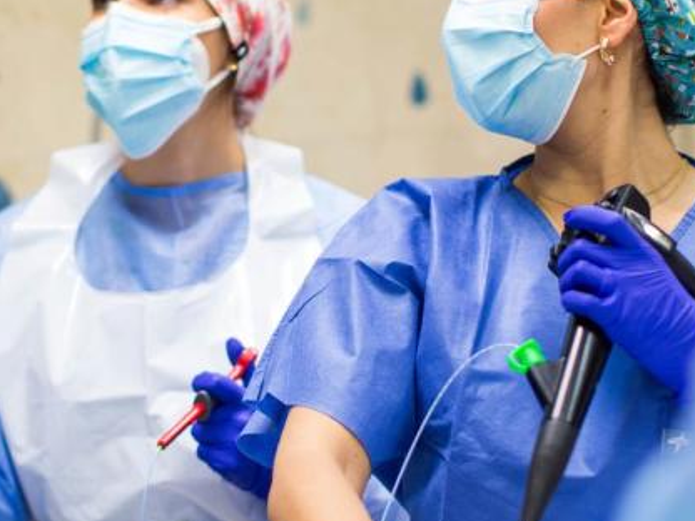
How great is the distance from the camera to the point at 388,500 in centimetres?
163

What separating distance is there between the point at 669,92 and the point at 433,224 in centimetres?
30

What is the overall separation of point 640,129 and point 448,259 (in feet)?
0.84

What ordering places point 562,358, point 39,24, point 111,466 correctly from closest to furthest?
point 562,358, point 111,466, point 39,24

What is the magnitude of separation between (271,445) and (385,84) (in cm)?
161

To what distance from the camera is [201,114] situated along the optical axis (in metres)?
2.00

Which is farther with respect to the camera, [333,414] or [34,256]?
[34,256]

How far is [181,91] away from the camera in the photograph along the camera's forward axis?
191 centimetres

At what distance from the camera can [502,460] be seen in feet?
4.71

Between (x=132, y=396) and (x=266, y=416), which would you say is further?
(x=132, y=396)

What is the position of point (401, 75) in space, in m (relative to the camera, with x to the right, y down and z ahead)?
(0.11, -0.37, 3.04)

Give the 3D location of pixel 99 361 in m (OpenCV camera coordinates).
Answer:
(-0.30, 0.12, 1.83)

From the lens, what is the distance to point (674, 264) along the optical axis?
54.9 inches

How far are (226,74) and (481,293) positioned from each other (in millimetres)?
621

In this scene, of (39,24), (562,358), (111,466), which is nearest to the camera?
(562,358)

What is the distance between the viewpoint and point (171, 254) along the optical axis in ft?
6.37

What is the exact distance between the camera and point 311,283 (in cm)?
155

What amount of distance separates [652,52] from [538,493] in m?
0.54

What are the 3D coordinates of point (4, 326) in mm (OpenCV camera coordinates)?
(-425, 82, 1864)

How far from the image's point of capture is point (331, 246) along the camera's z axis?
1.58 m

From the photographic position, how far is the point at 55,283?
188cm

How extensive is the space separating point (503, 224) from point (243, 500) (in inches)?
18.8

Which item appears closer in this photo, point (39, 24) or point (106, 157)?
point (106, 157)
